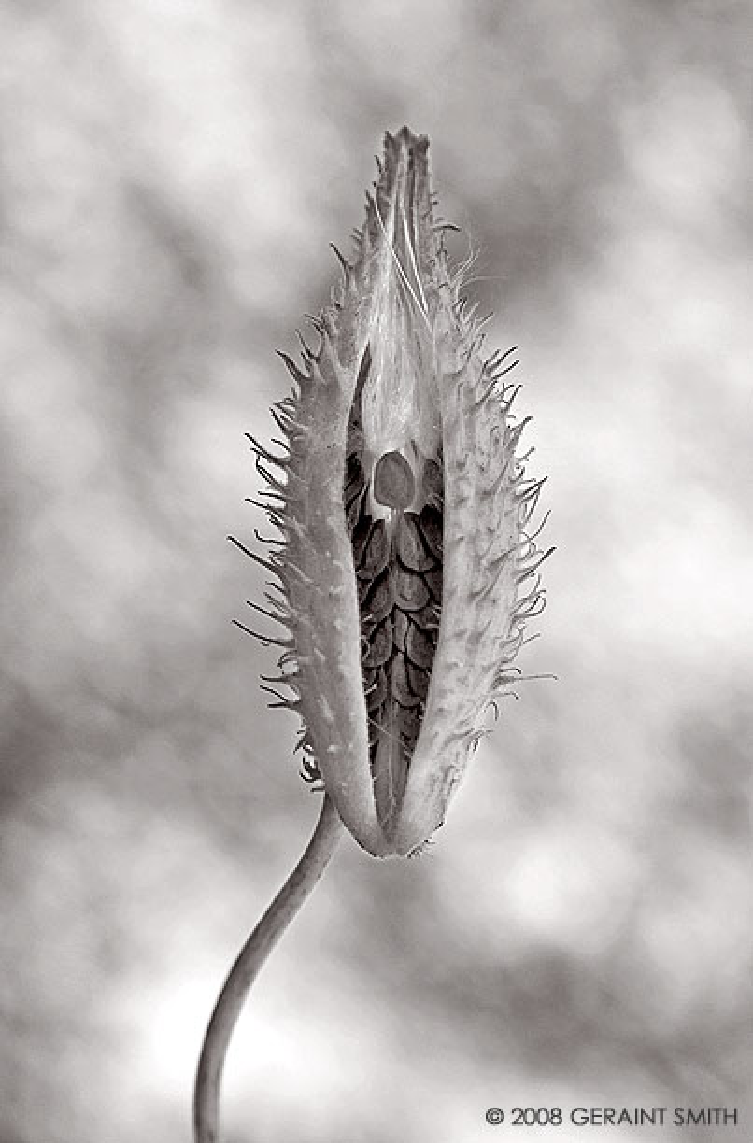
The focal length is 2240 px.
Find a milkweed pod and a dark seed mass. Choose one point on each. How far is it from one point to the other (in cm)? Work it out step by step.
Milkweed pod: pixel (400, 525), depth ≈ 29.1 cm
Dark seed mass: pixel (393, 592), depth ≈ 28.9 cm
Difference in the image plane ≈ 0.9 cm
Depth difference = 29.1 − 28.9 = 0.2 cm
Distance = √(difference in the image plane² + depth difference²) = √(0.9² + 0.2²) = 0.9 cm
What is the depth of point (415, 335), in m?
0.29
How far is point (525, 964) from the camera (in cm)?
38.1
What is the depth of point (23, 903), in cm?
38.2
